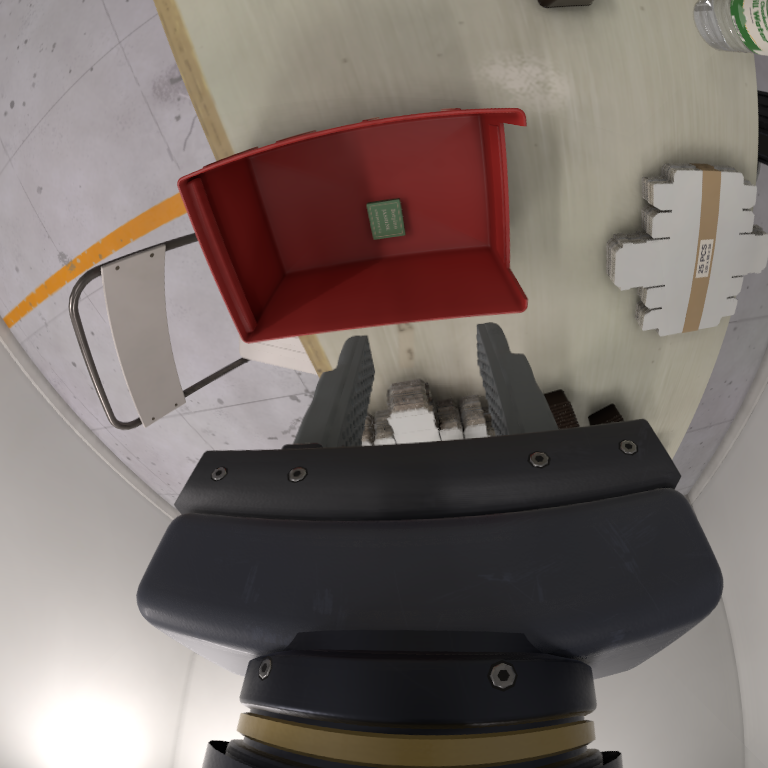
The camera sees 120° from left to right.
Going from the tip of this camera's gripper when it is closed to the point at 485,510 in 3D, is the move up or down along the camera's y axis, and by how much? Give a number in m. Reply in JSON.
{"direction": "down", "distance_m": 0.039}

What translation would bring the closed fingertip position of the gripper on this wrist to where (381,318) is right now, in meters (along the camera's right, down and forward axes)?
(-0.020, -0.035, 0.120)

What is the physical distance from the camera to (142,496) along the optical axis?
234.3 cm

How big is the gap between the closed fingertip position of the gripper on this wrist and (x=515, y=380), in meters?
0.06

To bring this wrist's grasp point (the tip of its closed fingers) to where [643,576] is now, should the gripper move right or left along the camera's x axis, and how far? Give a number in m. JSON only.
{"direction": "right", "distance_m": 0.022}

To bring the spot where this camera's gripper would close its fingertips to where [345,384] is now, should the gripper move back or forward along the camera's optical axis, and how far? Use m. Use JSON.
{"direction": "back", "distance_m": 0.034}

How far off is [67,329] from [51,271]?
34.9 centimetres

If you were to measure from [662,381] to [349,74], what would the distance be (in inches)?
22.70

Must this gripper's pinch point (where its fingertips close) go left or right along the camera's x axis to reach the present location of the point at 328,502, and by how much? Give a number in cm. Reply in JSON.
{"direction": "left", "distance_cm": 2.9}

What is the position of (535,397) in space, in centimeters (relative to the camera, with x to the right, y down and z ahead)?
(4.6, 0.4, 10.3)

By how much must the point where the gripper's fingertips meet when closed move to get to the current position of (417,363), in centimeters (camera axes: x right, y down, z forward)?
(2.5, -1.0, 30.1)

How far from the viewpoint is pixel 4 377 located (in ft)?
4.41

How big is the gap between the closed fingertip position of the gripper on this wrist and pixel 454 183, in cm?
22.9

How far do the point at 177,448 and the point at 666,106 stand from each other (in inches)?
96.81

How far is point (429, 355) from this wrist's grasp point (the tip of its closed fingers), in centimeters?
29.4

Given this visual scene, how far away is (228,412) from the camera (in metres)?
1.71

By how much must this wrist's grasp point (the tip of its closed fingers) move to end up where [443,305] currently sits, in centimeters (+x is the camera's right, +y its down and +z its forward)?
(2.9, -4.6, 11.9)

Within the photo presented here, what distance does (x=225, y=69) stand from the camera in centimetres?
22.9

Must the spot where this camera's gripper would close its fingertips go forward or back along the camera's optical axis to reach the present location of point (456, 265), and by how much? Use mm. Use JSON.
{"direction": "forward", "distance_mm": 165}

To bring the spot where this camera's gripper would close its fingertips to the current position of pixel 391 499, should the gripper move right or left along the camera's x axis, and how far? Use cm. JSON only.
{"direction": "left", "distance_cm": 1.7}
